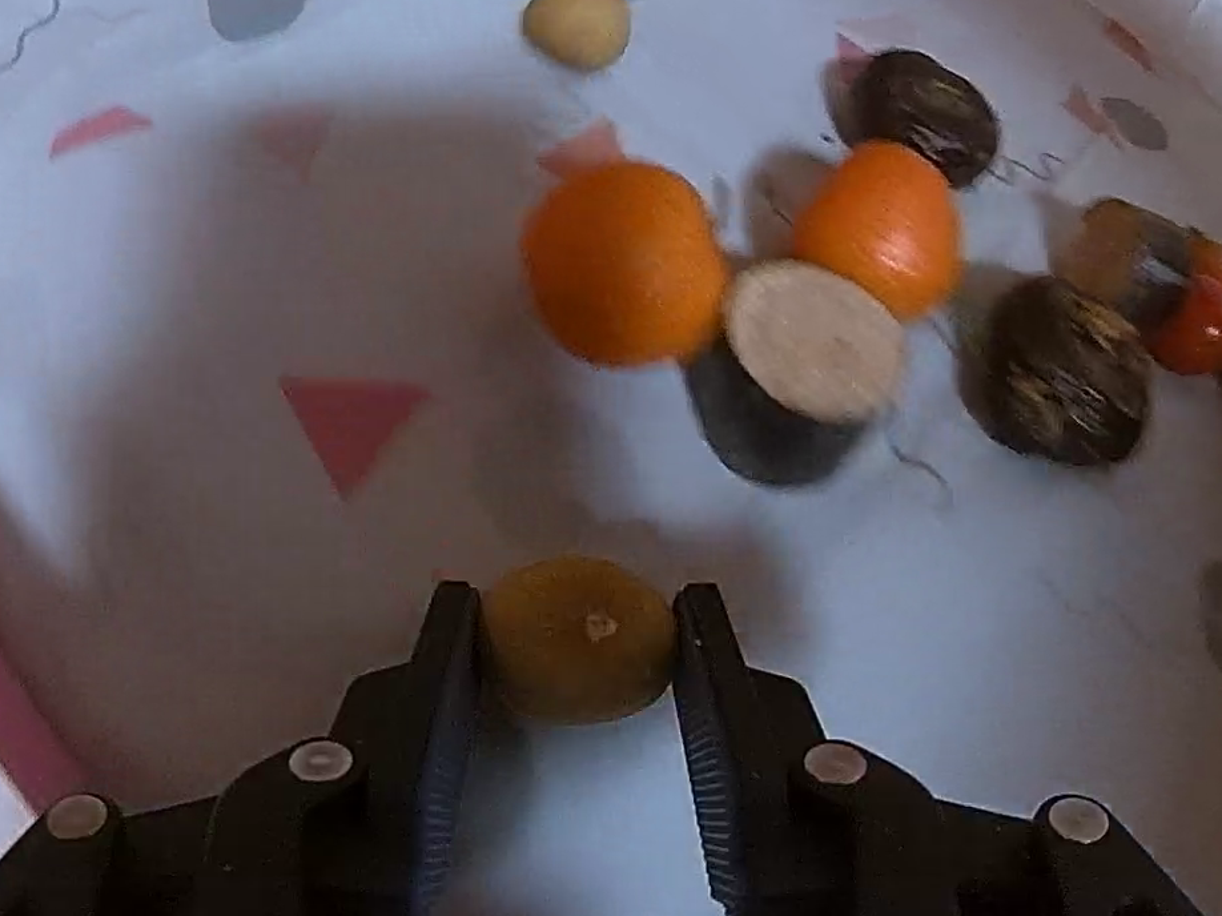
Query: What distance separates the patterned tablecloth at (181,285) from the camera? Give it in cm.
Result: about 15.2 cm
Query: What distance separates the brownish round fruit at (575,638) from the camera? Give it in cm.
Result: about 10.8 cm
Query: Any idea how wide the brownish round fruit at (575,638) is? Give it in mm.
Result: about 26 mm
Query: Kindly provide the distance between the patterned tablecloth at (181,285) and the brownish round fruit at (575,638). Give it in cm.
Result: about 10.6 cm
